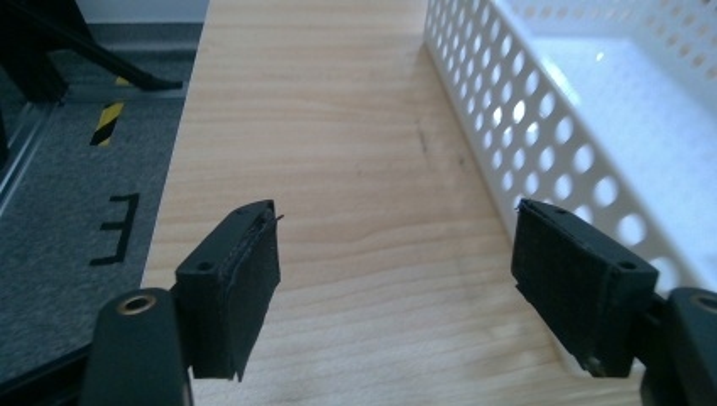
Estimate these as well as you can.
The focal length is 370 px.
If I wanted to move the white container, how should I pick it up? Grip its rim and keep it level.
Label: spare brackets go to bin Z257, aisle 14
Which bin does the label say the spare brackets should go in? The spare brackets should go in bin Z257.
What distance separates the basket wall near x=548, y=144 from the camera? Close to 0.150 m.
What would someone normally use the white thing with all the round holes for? It is normally used for holding and storing loose items.
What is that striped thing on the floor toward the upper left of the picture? It is a piece of yellow and black marking tape.
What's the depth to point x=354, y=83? I'd estimate 0.261 m.
